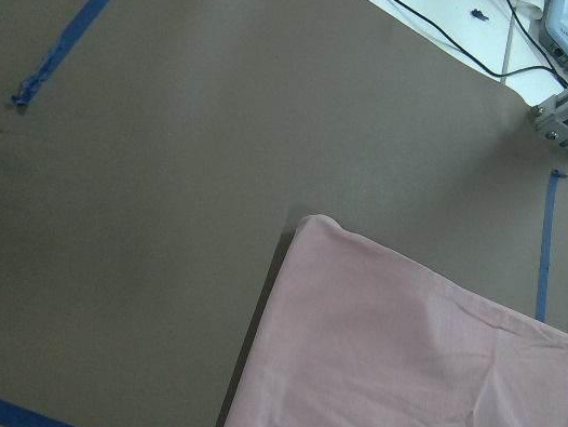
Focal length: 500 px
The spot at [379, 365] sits 13 in from the camera.
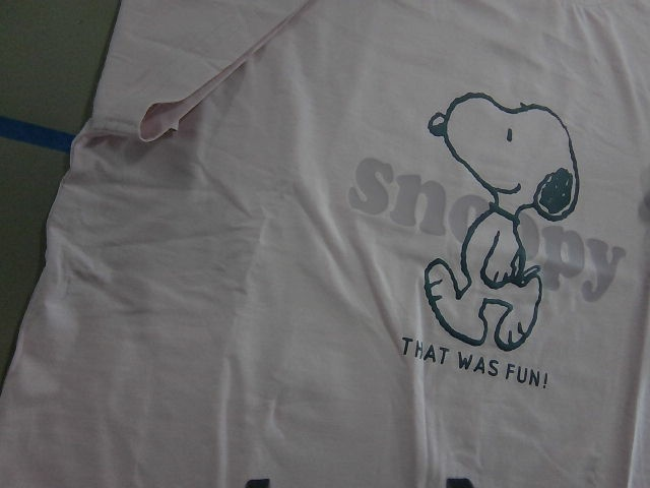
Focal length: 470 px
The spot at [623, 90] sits 14 in from the camera.
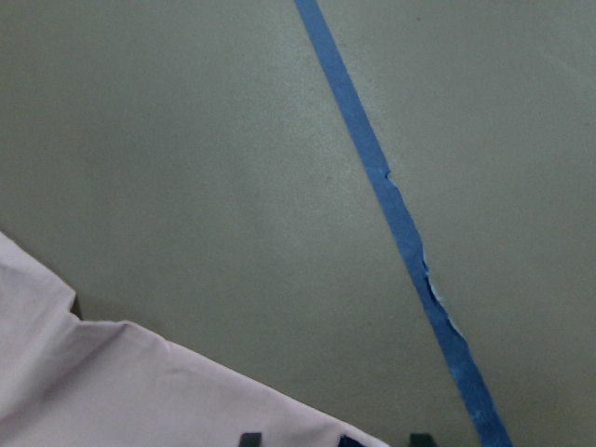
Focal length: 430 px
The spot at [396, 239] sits 7 in from the camera.
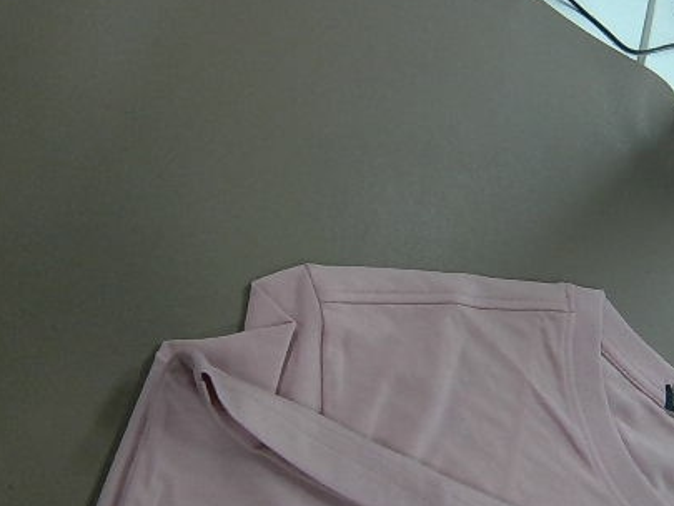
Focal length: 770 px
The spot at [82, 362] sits 10 in from the camera.
